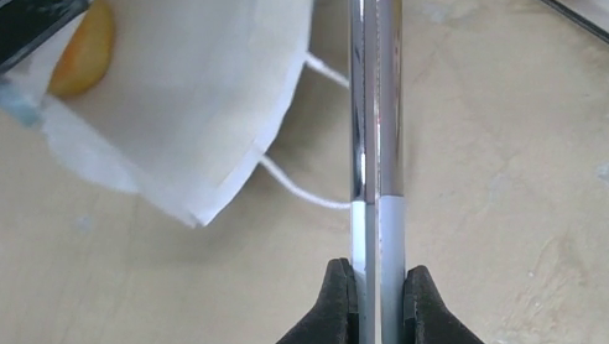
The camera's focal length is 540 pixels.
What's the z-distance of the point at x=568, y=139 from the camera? approx. 33.3 cm
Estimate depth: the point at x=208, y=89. approx. 43.5 cm
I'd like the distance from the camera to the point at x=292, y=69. approx. 36.2 cm
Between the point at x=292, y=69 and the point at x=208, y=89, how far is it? approx. 9.8 cm
